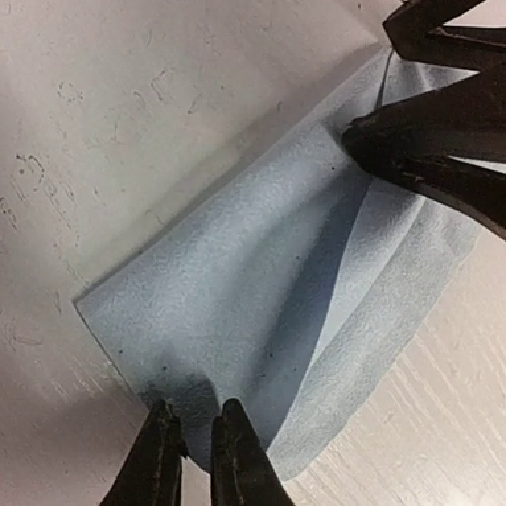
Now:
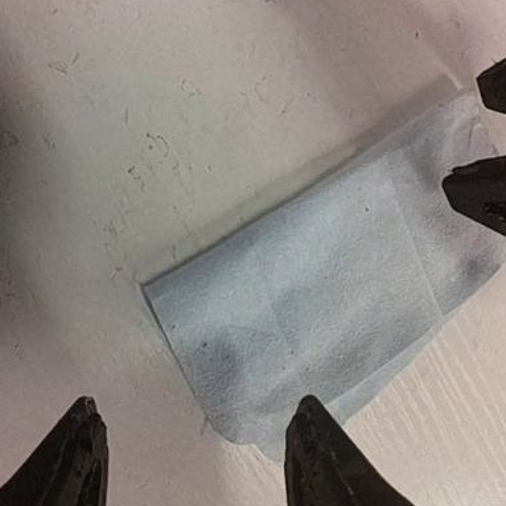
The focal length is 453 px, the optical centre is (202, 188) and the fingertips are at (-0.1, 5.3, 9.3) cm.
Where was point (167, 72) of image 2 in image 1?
[41, 75]
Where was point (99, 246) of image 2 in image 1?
out of view
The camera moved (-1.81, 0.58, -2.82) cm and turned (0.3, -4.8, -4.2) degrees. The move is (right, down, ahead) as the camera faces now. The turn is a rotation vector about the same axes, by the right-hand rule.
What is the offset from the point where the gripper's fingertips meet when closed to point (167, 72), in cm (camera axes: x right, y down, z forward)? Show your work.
In image 1: (41, 75)
Lens distortion: too large to triangulate
Depth by eye ~ 13.6 cm
Right of the camera = (x - centre x) * depth / focal length = (167 - 202) * 13.6 / 453 = -1.1 cm
Down from the camera = (y - centre y) * depth / focal length = (72 - 188) * 13.6 / 453 = -3.5 cm
Offset = (right, down, depth) - fingertips = (-1.1, -3.5, 13.6) - (-0.1, 5.3, 9.3) = (-1.0, -8.8, 4.3) cm
Between the fingers? no
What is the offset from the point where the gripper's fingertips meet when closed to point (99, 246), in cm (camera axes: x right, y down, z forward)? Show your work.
In image 1: out of view, so can't triangulate
Depth by eye ~ 12.3 cm
Right of the camera = (x - centre x) * depth / focal length = (99 - 202) * 12.3 / 453 = -2.8 cm
Down from the camera = (y - centre y) * depth / focal length = (246 - 188) * 12.3 / 453 = 1.6 cm
Offset = (right, down, depth) - fingertips = (-2.8, 1.6, 12.3) - (-0.1, 5.3, 9.3) = (-2.7, -3.7, 3.0) cm
Between the fingers? no
